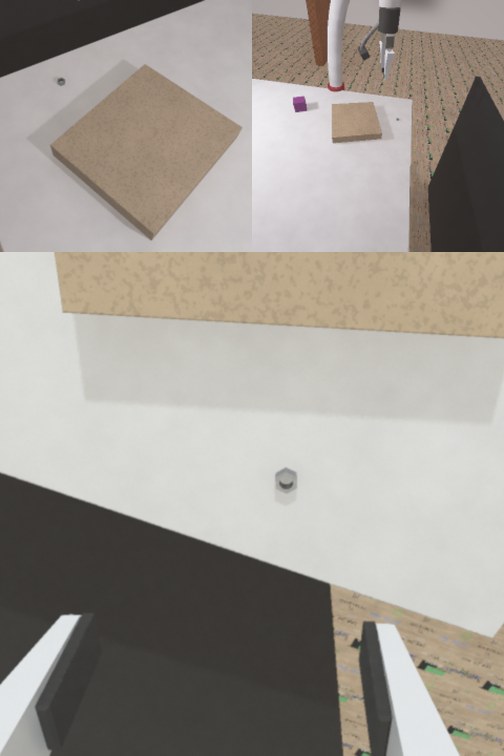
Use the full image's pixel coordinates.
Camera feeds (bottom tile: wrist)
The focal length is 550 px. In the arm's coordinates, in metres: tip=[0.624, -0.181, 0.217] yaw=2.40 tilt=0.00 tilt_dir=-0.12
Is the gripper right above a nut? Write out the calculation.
Nut: at (286, 486)
Where the gripper would land: (276, 336)
Error right in the picture ≈ 0.007 m
Error up in the picture ≈ -0.087 m
Picture right, in the arm's axes = (cos(yaw), sin(yaw)) = (cos(2.40), sin(2.40)) = (-0.737, 0.675)
Picture up, in the arm's axes = (-sin(yaw), cos(yaw)) = (-0.675, -0.737)
Move = error right · picture right + error up · picture up = 0.007 · (-0.737, 0.675) + (-0.087) · (-0.675, -0.737) = (0.054, 0.069) m
New position = tip + move = (0.624, -0.181) + (0.054, 0.069) = (0.678, -0.112) m
Length of the move = √(0.054² + 0.069²) = 0.088 m
Lined up (within 0.02 m)? 0.088 ≥ 0.02, so no
